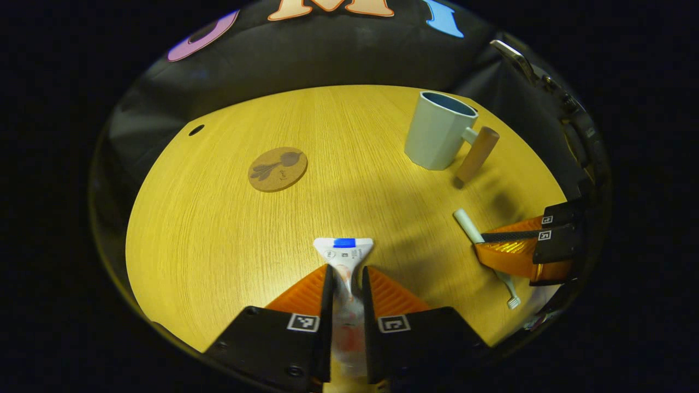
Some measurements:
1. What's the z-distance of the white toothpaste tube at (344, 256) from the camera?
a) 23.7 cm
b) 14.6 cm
b) 14.6 cm
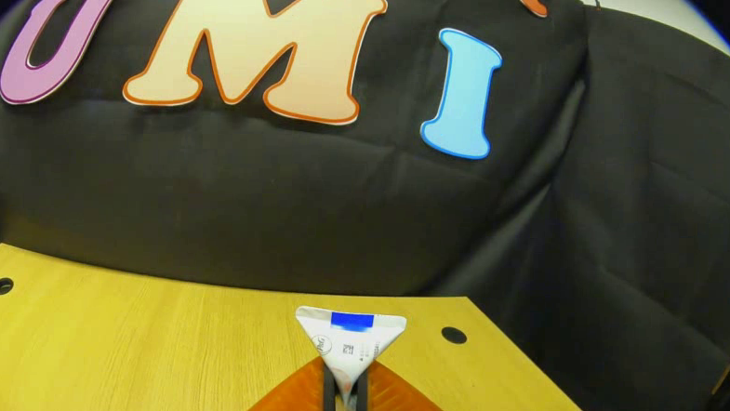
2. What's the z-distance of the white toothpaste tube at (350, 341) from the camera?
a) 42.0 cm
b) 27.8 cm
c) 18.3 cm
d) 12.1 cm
d) 12.1 cm
